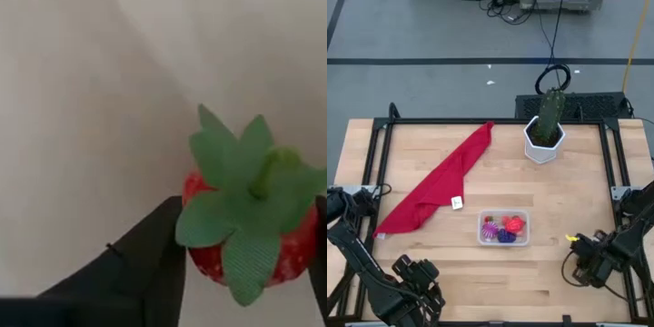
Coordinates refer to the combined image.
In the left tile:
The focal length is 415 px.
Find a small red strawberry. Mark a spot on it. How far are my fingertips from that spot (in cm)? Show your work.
Where the fingertips would meet: at (243, 213), depth: about 10.9 cm
Small red strawberry: at (250, 228), depth: about 8.0 cm
Ahead = object depth - fingertip depth = 8.0 - 10.9 = -2.9 cm
Right of the fingertips: about -0.1 cm
Down from the fingertips: about -0.2 cm
Straight-line distance = sqrt(ahead^2 + right^2 + down^2) = sqrt((-2.9)^2 + (-0.1)^2 + (-0.2)^2) = 2.9 cm
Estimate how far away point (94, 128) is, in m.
0.11
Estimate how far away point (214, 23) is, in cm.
10.4
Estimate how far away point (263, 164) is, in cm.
8.6
